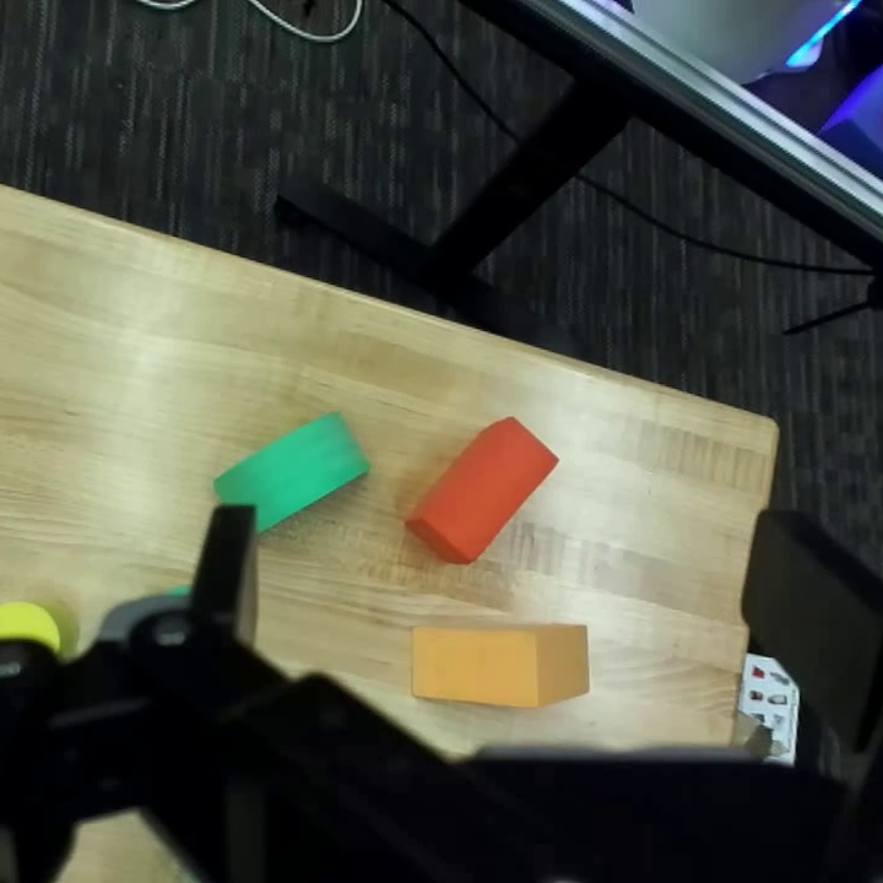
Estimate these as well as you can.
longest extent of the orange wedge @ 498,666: 4 inches.
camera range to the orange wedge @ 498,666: 18 inches.
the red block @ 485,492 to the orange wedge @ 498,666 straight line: 4 inches.
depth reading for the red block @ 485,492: 18 inches.
